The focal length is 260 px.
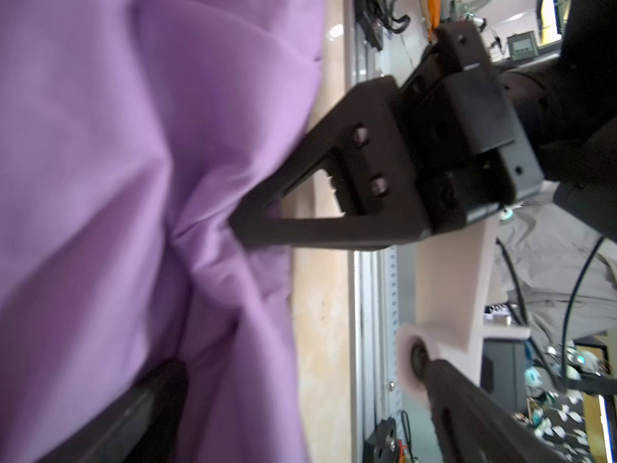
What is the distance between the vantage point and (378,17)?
31.1cm

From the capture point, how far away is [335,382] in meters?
0.20

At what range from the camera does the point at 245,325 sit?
9.3 cm

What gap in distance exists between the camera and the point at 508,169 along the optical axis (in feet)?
0.29

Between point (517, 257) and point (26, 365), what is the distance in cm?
111.0

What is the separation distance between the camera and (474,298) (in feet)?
0.35

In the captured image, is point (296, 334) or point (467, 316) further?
point (296, 334)

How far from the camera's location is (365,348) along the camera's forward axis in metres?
0.25

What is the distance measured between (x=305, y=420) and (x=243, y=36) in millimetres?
191

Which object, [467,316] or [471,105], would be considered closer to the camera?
[471,105]

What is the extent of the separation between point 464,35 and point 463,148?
0.04 m

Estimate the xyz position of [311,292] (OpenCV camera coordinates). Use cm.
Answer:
(0.2, 4.0, 18.3)

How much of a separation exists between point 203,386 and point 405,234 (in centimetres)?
9.3

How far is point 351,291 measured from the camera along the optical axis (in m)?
0.24

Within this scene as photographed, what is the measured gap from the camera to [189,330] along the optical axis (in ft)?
0.33

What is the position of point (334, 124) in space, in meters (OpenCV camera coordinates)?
(0.011, -0.041, 0.108)

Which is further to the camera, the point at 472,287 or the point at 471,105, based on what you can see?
the point at 472,287

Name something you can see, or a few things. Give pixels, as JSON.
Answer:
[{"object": "long pants", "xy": [88, 200]}]
